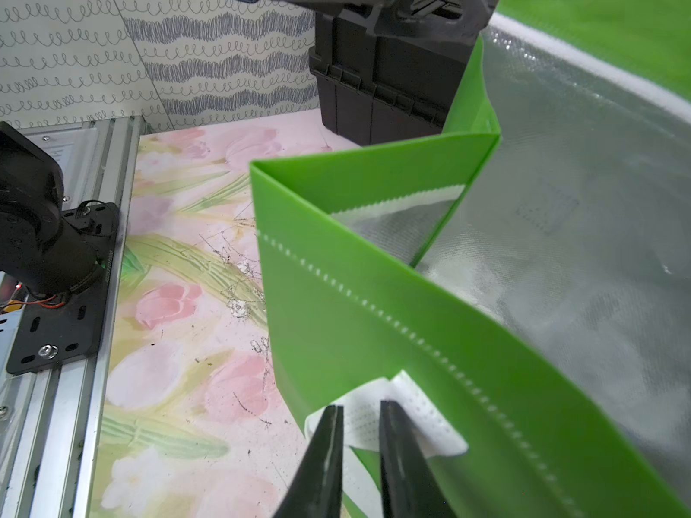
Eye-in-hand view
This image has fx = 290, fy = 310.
distance from camera to the point at (194,501): 244 mm
true distance the point at (194,501) to the point at (380,80): 461 mm
depth at the point at (380,80): 383 mm
range to the point at (314,448): 71 mm
